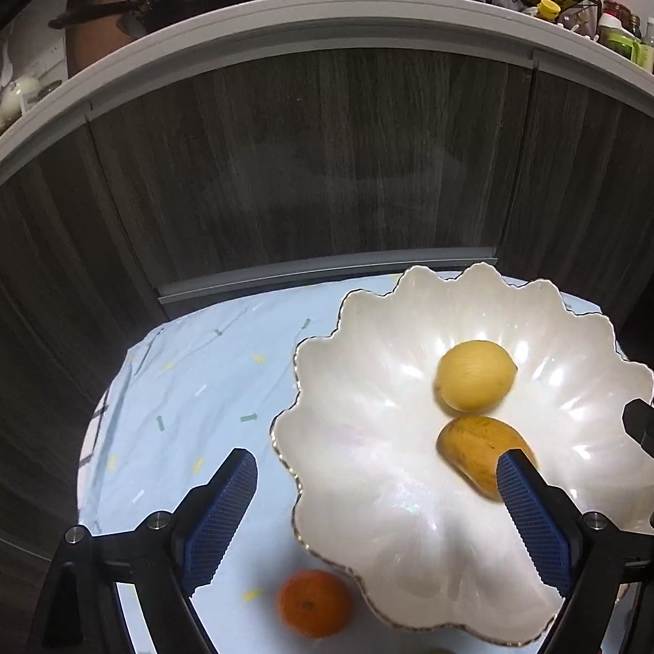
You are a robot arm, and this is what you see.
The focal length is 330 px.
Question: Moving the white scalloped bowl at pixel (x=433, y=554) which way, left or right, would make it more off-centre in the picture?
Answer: right

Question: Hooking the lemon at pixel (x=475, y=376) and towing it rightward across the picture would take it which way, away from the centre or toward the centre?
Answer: away from the centre

